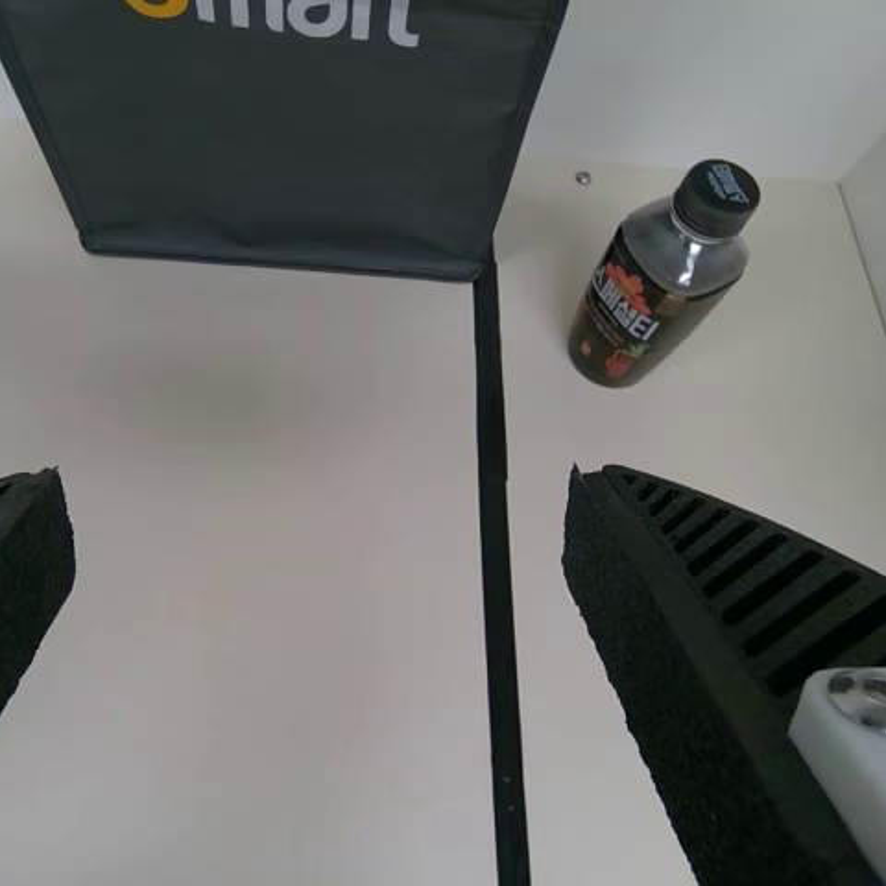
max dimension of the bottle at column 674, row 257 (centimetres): 16
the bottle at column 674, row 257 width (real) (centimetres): 7
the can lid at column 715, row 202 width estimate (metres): 0.04
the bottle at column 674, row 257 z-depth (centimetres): 40
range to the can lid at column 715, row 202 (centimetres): 37
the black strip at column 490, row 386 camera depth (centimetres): 50
